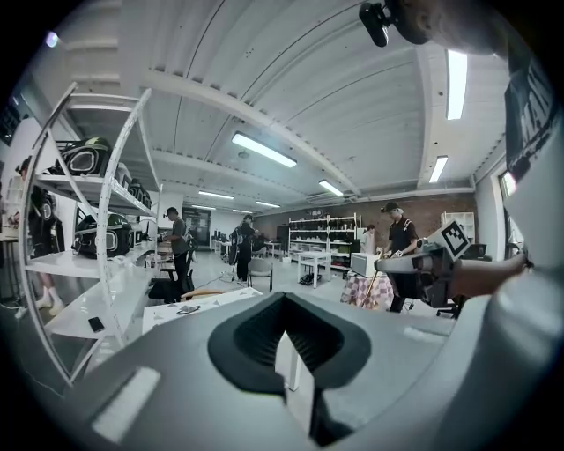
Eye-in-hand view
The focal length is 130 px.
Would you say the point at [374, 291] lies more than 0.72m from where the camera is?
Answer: yep
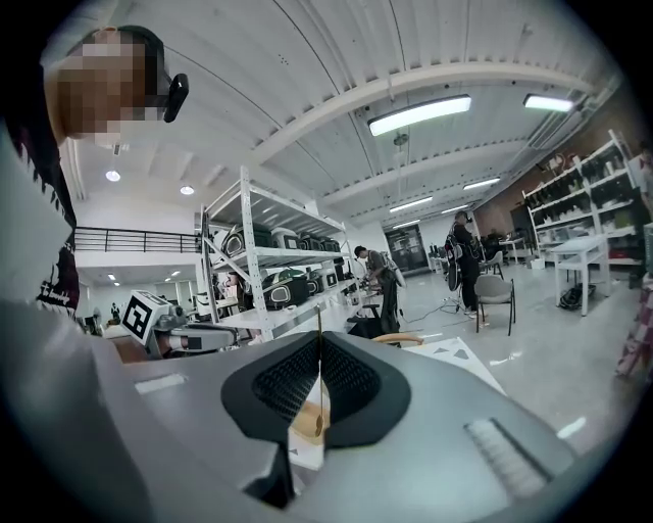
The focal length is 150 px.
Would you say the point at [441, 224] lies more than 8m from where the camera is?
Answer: nope
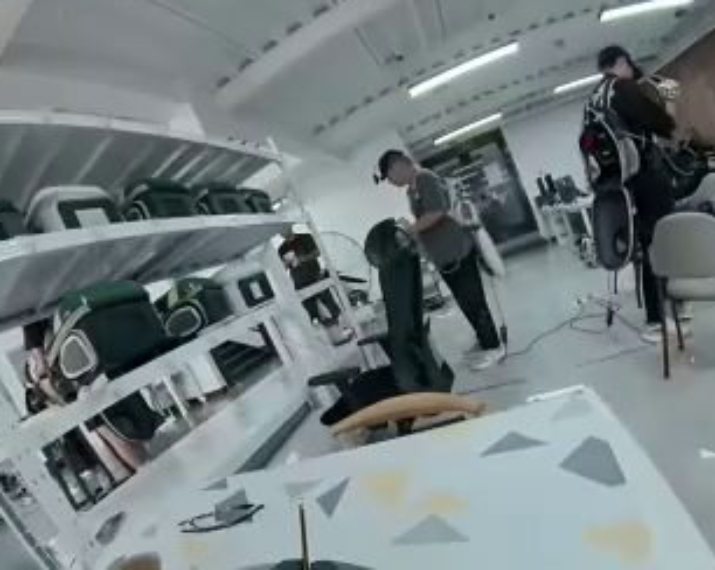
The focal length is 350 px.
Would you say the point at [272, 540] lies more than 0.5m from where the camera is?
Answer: nope
